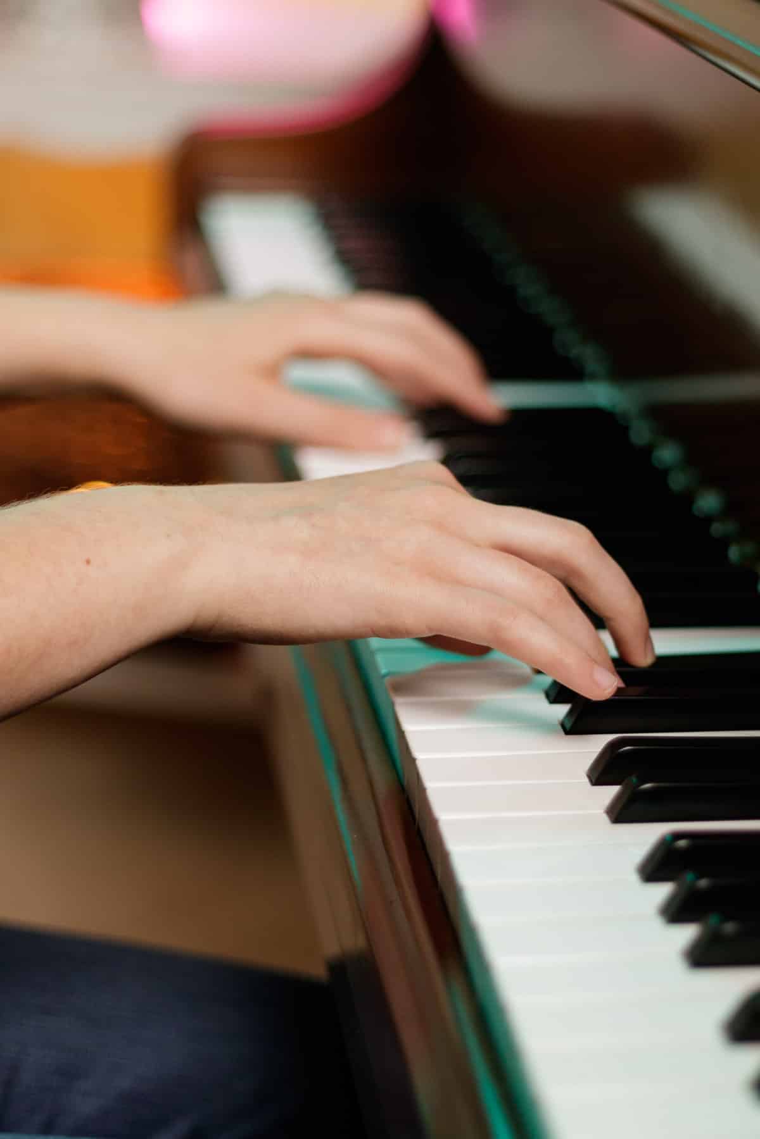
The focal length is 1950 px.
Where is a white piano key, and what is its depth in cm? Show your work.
Pixel: (614, 1020)
Edge pixels: (514, 1023), (724, 1014)
Size in pixels = sqrt((724 - 514)^2 + (1023 - 1014)^2) = 210 px
Real size: about 5.0 cm
Depth = focal length * real size / size in pixels = 1950 * 5.0 / 210 = 46.4 cm
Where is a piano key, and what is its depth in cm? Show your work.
Pixel: (579, 939)
Edge pixels: (487, 939), (759, 962)
Size in pixels = sqrt((759 - 487)^2 + (962 - 939)^2) = 273 px
Real size: about 6.8 cm
Depth = focal length * real size / size in pixels = 1950 * 6.8 / 273 = 48.6 cm
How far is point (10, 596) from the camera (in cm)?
53.4
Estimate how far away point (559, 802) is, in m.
0.540
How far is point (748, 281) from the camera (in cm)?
68.0
